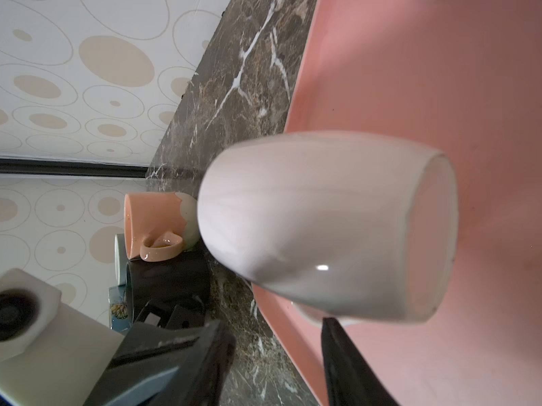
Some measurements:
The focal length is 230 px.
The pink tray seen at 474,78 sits 13.0 centimetres from the gripper's fingertips.
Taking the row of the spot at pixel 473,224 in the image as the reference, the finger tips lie below it.
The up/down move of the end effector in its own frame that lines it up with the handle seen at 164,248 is 8.9 centimetres down.
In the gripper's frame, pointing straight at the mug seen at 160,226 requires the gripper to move down.
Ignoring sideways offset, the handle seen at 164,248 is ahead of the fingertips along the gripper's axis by 16.7 centimetres.
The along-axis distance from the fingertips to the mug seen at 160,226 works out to 19.7 centimetres.
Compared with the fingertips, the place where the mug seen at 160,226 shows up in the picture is higher.
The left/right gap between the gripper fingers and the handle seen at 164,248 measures 13.3 centimetres to the left.
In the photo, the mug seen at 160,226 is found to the left of the gripper.
